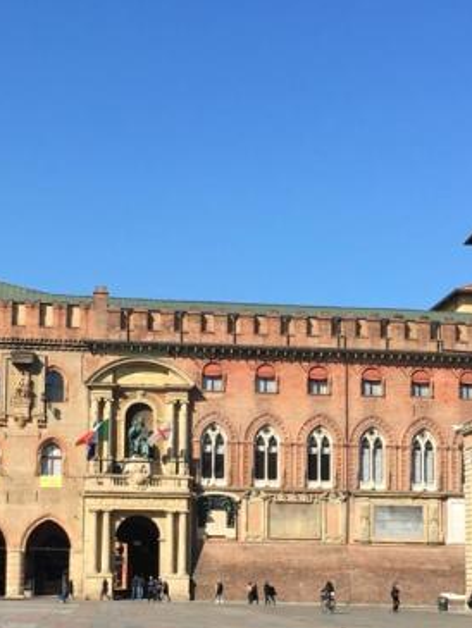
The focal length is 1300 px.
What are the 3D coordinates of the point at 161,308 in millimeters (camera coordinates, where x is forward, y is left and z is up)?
(65943, 3784, 220)

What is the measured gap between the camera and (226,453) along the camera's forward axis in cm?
6258

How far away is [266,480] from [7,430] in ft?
41.4

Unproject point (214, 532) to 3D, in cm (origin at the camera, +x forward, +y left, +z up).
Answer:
(6134, 102, -1041)

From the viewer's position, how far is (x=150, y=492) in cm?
5987

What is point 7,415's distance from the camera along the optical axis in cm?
6103

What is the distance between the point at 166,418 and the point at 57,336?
657 centimetres

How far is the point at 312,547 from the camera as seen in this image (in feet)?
202

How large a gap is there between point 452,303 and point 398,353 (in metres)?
12.9

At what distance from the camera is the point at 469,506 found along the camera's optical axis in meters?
49.8

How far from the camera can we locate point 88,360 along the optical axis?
62.8 m

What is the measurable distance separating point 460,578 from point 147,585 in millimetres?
15287

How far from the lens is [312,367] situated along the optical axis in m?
64.4

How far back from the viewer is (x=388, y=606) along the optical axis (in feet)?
195

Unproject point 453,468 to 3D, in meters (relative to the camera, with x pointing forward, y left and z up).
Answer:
(64.14, -10.75, -7.67)

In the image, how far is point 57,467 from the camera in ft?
199

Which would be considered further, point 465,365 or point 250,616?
point 465,365

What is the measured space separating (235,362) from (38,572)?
547 inches

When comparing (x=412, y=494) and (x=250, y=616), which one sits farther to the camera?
(x=412, y=494)

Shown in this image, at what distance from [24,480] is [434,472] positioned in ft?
65.8

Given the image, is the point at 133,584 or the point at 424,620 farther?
the point at 133,584
